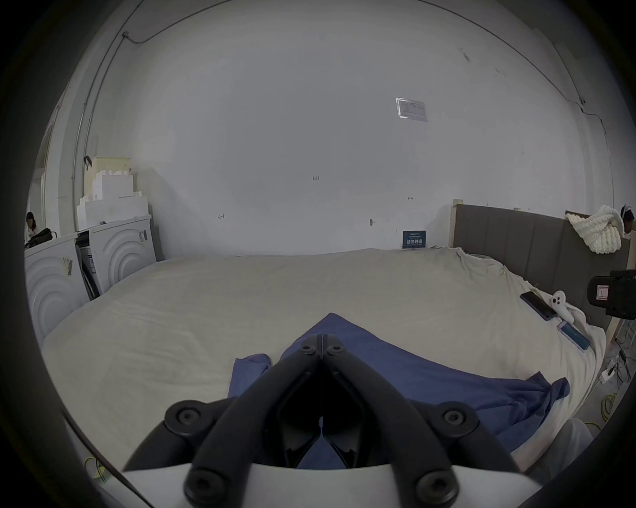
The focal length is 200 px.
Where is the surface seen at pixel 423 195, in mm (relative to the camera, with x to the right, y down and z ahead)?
(697, -384, 1125)

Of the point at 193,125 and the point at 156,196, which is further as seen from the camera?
the point at 156,196

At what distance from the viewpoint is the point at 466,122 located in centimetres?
94.9

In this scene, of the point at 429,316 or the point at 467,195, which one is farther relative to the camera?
the point at 467,195

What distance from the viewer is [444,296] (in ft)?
1.806

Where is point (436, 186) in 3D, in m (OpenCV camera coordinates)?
(0.800, -0.457, 1.103)

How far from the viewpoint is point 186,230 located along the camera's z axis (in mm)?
1218

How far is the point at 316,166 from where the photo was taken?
109.9cm

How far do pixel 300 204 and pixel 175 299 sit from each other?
33.59 inches

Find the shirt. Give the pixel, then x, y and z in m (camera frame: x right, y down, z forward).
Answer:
(437, 384), at (0.221, 0.245, 0.265)

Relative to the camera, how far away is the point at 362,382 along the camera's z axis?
0.209 ft

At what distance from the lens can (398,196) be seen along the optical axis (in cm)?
113.5

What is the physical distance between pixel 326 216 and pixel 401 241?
1.714 ft

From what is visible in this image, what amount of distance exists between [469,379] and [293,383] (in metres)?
0.403

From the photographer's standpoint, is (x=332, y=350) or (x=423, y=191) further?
(x=423, y=191)

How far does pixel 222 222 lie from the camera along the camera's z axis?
1200 mm

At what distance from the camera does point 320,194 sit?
114.6cm

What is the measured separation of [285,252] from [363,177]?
0.685 metres
